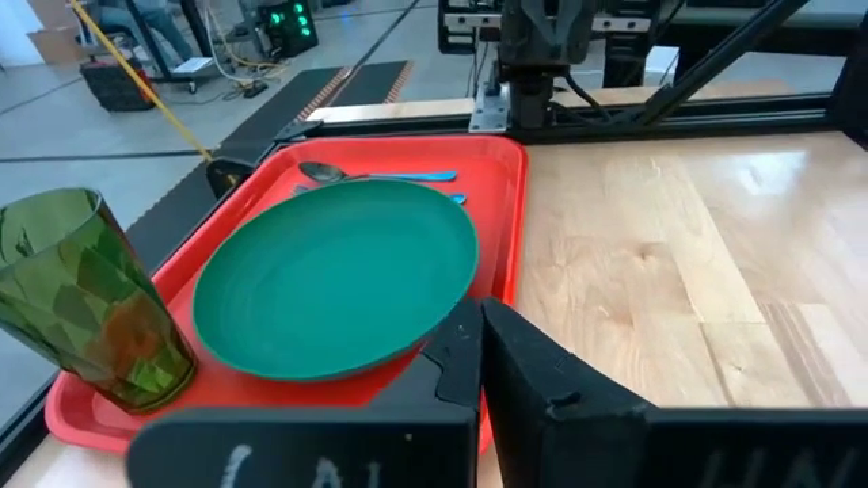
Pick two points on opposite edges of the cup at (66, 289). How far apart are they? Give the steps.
Actual span ≈ 17.0 cm
Edge pixels: (16, 200), (138, 413)
Span in pixels = sqrt((138 - 16)^2 + (413 - 200)^2) = 245 px
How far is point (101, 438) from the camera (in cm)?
30.2
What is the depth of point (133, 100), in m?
4.008
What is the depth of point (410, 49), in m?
4.188
